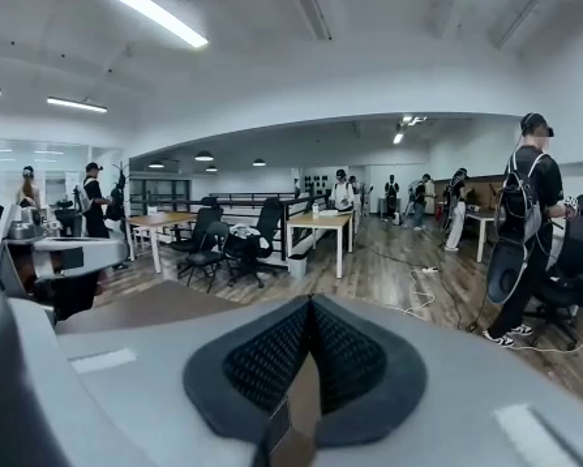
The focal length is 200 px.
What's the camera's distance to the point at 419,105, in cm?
168 centimeters
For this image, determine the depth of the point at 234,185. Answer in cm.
486 centimeters
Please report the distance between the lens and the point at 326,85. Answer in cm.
205 centimeters
